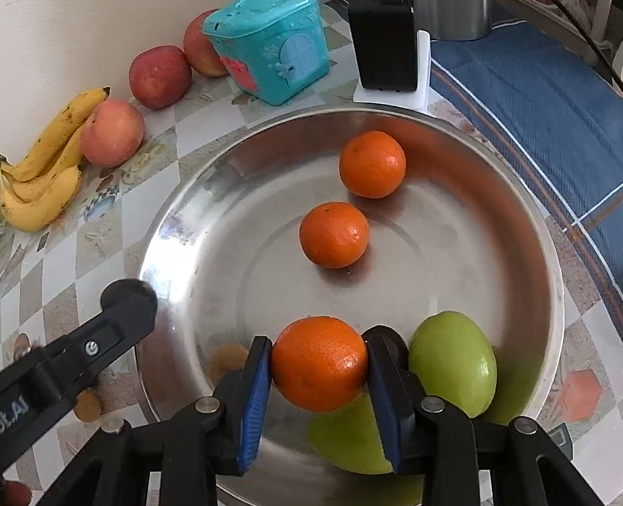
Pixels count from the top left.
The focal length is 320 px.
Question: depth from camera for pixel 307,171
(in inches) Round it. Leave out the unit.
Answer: 8

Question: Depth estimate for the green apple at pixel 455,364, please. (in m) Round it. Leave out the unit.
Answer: 0.11

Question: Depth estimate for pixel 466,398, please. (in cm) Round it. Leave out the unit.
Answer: 11

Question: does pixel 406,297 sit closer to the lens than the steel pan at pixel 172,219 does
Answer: Yep

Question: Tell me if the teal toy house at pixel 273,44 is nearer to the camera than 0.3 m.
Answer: Yep

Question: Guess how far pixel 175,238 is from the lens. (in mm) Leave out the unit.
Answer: 194

